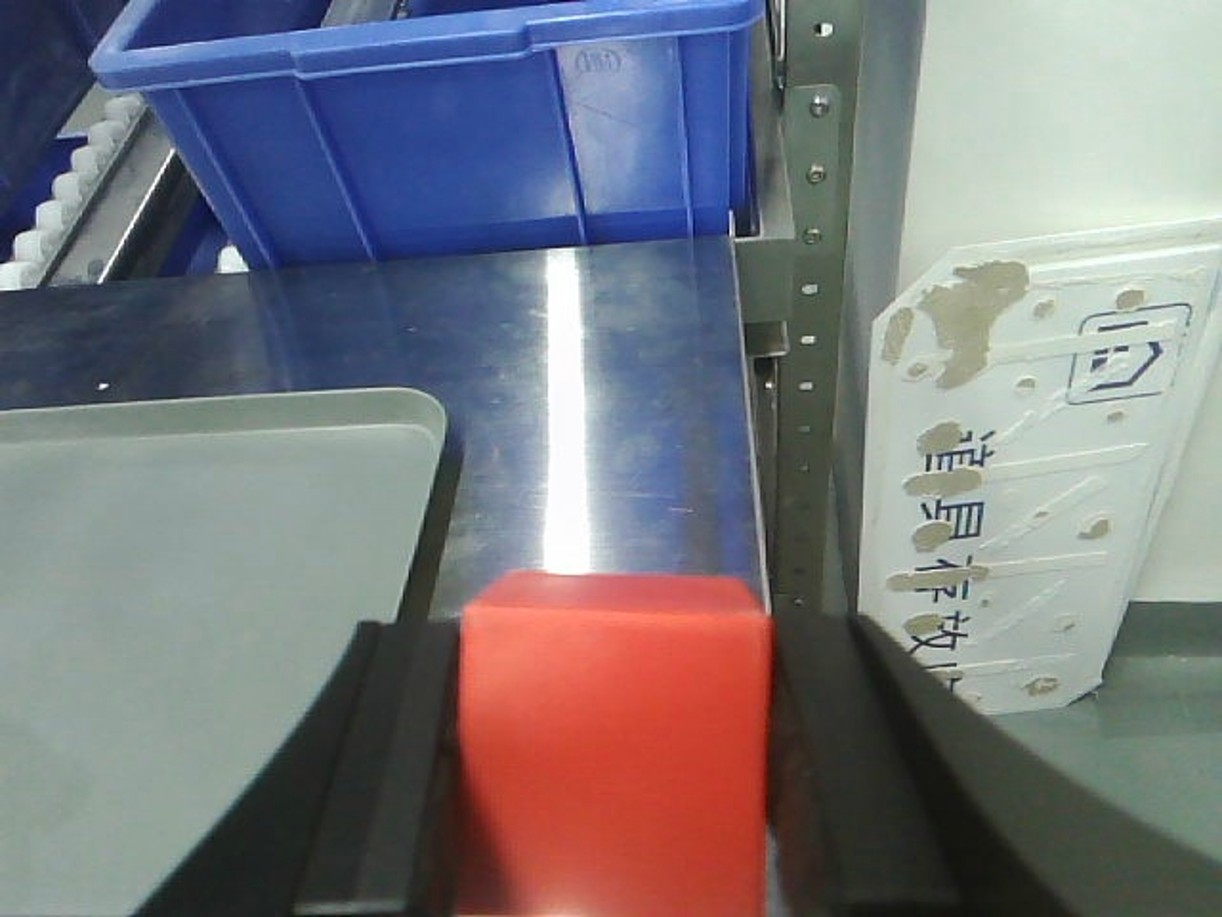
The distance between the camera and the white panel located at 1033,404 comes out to 89.7 centimeters.
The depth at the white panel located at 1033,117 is 76.4 centimeters.
